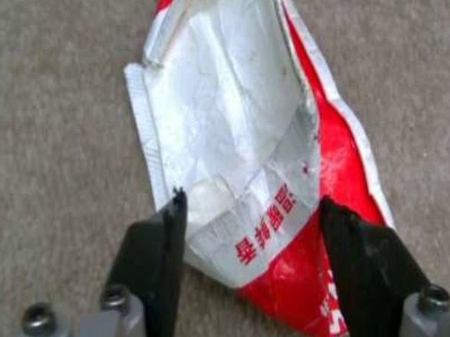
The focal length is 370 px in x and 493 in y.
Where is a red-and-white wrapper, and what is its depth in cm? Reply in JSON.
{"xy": [246, 124], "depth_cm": 13.8}
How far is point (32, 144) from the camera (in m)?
0.15
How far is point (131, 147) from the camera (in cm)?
15.9
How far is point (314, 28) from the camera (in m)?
0.22
